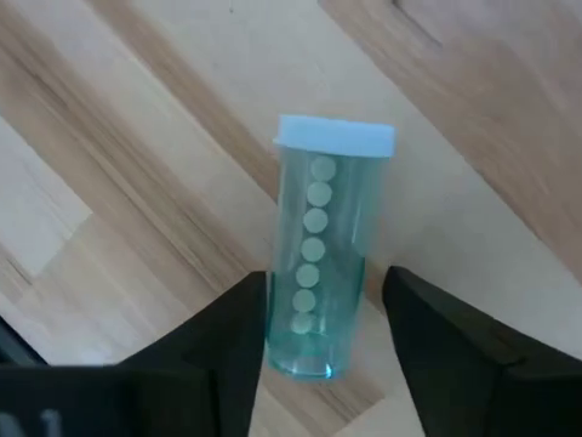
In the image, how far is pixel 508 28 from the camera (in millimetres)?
92

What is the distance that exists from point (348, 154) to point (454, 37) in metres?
0.04

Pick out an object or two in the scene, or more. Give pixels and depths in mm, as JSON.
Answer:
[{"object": "teal-green bottle", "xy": [320, 254], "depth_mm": 104}]

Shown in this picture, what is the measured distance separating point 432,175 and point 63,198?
0.11 metres

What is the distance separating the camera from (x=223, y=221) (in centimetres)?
11.6

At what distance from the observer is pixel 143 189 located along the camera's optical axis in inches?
4.63

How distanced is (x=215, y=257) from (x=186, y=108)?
1.73 inches

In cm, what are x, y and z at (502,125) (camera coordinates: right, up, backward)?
(5.2, 2.3, -9.7)

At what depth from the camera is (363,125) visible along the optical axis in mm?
100

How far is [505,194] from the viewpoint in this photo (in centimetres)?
10.1

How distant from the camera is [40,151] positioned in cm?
12.0

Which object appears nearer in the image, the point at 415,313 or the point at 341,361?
the point at 415,313

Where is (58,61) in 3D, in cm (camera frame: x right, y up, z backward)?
(-6.7, 4.5, -11.2)

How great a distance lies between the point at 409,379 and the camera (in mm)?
91

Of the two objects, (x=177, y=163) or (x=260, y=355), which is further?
(x=177, y=163)

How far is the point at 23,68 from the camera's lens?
0.376 ft

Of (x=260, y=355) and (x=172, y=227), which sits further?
(x=172, y=227)

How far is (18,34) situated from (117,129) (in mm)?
39
